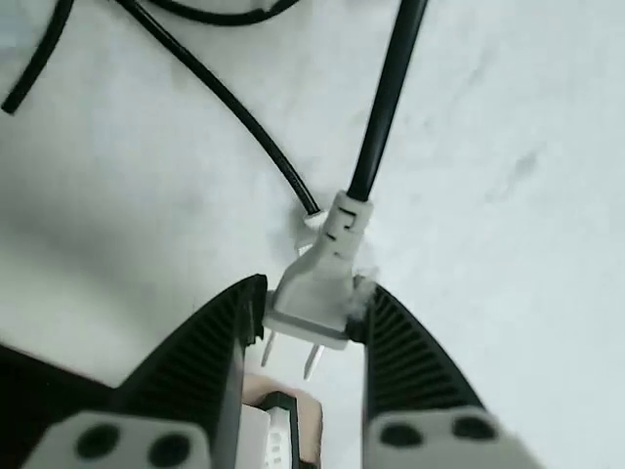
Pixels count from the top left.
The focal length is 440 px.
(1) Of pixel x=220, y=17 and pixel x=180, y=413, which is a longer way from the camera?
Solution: pixel x=220, y=17
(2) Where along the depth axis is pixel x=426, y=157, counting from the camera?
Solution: 18.9 cm
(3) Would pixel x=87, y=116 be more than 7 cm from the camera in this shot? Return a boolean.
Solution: true
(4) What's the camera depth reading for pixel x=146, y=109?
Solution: 18.3 cm
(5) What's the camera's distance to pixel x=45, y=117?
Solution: 18.6 cm
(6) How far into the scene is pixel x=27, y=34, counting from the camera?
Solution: 17.1 cm
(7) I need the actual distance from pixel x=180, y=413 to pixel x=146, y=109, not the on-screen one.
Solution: 14.1 cm
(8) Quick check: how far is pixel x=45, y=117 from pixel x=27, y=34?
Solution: 3.3 cm
